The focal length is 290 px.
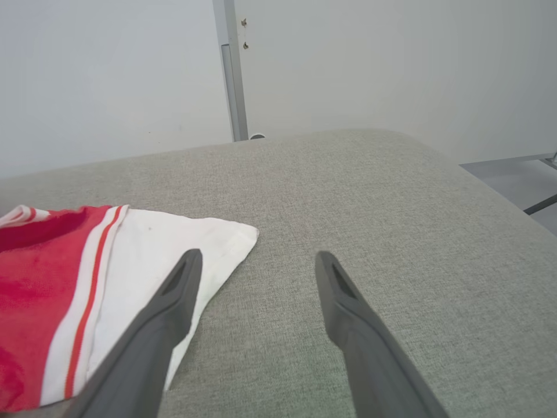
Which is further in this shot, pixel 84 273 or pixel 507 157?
pixel 507 157

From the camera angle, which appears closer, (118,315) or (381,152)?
(118,315)

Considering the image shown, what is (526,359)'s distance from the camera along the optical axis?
0.158 meters

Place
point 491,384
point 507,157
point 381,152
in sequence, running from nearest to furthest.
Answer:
1. point 491,384
2. point 381,152
3. point 507,157

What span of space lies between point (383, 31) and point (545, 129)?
0.586m

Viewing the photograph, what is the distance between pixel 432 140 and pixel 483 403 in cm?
72.0

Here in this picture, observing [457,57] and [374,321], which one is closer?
[374,321]

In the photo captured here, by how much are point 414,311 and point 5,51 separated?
2.165ft

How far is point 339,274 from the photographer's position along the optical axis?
95mm

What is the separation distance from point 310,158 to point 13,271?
0.282 meters

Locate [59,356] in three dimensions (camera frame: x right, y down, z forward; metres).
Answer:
(-0.111, 0.075, 0.133)

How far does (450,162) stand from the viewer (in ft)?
1.122

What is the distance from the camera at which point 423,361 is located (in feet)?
0.508

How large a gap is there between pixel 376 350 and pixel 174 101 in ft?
1.868

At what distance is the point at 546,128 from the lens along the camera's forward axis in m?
0.794

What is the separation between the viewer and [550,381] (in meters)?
0.149

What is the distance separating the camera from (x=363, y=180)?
0.292 m

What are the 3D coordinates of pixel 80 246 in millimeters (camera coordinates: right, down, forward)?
(-142, 27, 192)

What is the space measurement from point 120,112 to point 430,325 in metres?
0.584

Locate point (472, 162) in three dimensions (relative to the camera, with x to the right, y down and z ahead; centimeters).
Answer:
(53.9, -13.0, 82.4)

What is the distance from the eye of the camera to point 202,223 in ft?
0.737

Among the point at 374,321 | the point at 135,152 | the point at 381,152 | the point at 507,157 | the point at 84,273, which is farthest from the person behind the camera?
the point at 507,157

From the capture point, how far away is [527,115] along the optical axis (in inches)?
29.75
